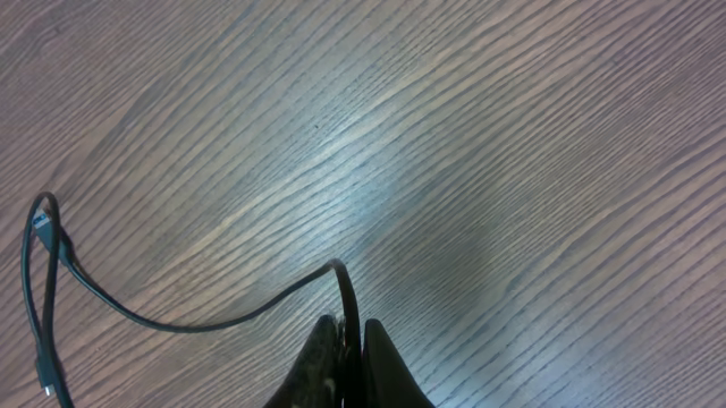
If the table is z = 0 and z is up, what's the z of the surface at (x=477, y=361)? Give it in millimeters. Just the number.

0

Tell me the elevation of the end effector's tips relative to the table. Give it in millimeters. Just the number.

181

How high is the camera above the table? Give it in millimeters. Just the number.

275

